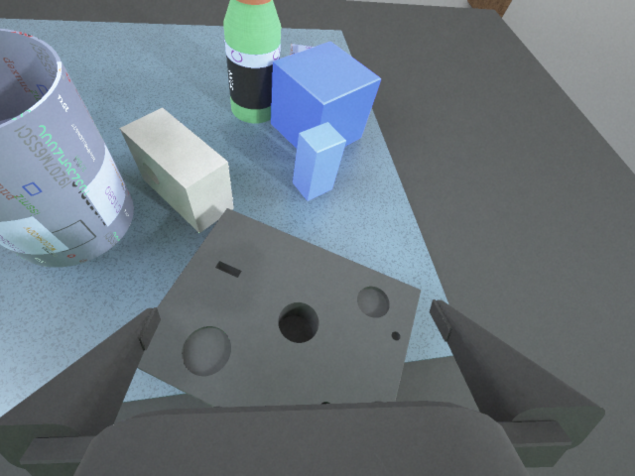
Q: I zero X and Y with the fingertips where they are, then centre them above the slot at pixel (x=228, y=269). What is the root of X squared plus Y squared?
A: 5 centimeters
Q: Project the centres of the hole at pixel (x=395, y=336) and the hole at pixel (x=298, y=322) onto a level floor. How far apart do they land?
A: 5 centimeters
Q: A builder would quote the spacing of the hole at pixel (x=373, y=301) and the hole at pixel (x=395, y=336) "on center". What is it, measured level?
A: 2 centimeters
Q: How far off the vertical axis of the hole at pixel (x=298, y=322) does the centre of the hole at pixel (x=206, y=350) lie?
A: 5 centimeters
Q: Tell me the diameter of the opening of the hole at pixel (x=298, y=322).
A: 2 centimeters
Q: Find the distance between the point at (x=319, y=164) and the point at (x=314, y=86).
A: 6 centimeters
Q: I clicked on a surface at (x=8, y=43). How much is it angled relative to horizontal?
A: 90°
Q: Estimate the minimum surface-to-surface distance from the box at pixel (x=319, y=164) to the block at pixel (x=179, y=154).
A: 5 centimeters
